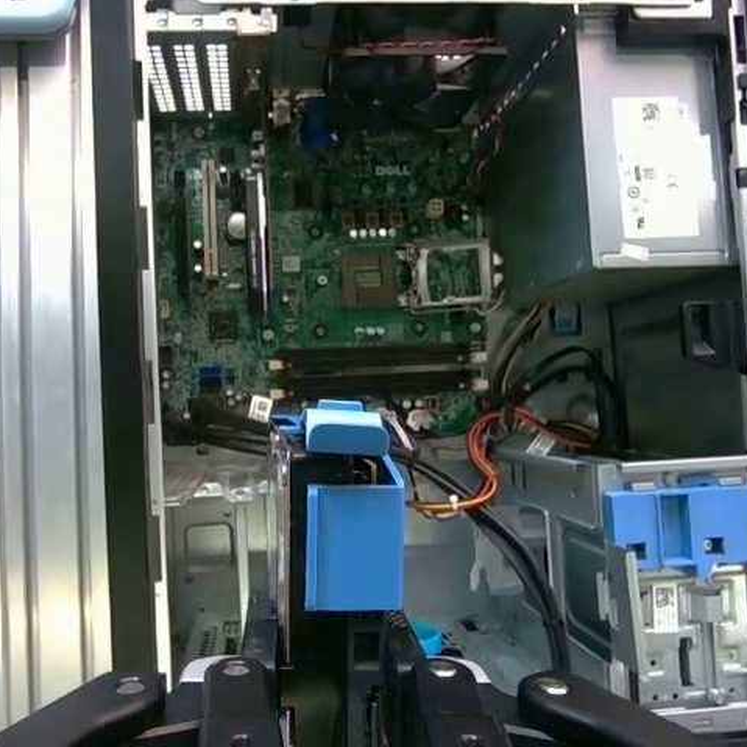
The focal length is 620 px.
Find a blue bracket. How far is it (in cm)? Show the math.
Location: (691, 527)
Endpoints: (683, 482), (683, 569)
Span in pixels = 569 − 482 = 87 px
Actual span ≈ 4.4 cm
Depth = focal length × actual span ÷ span in pixels = 620 × 4.4 ÷ 87 = 31.4 cm
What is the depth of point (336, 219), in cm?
46.8
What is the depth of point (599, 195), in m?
0.332
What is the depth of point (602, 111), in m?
0.334
